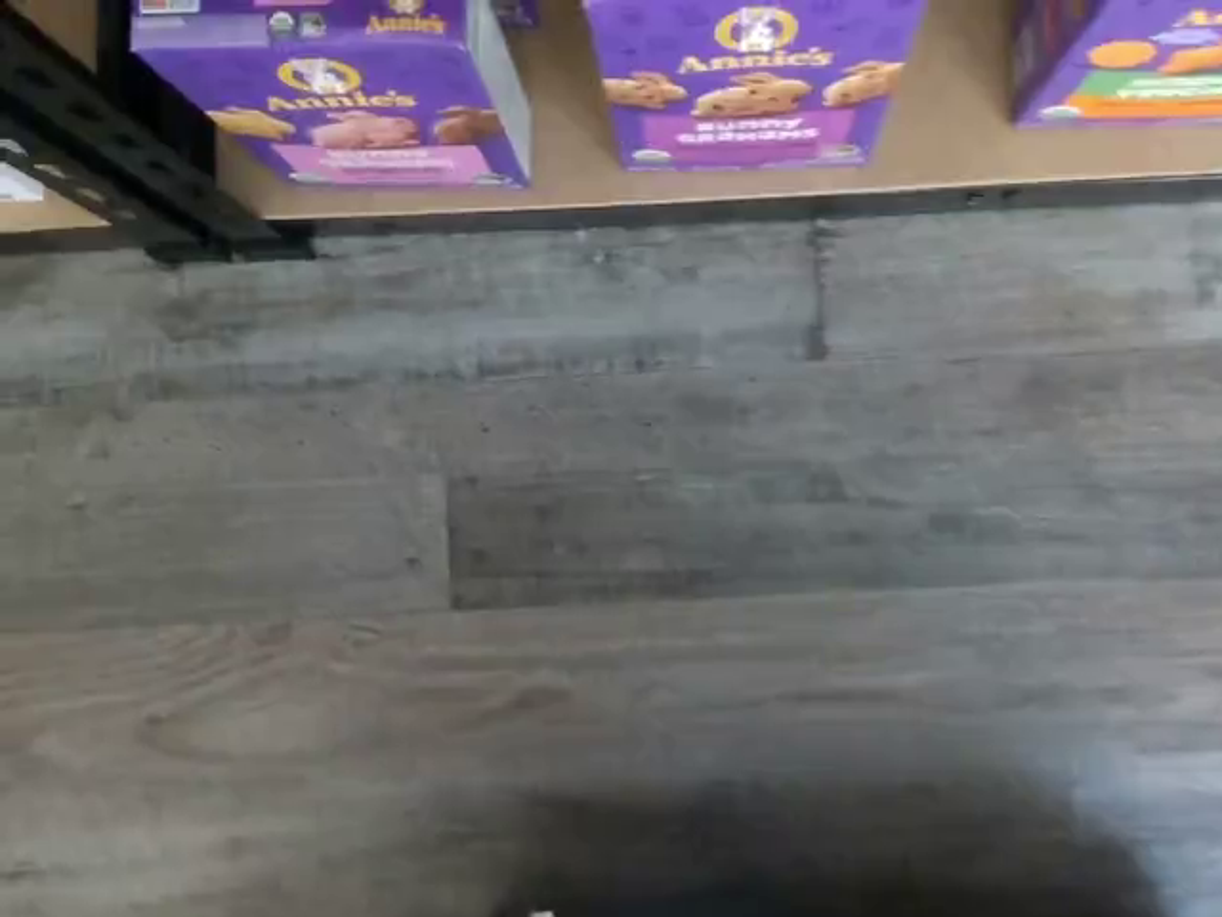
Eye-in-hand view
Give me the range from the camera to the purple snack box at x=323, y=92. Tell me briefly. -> 20.1 in or so.
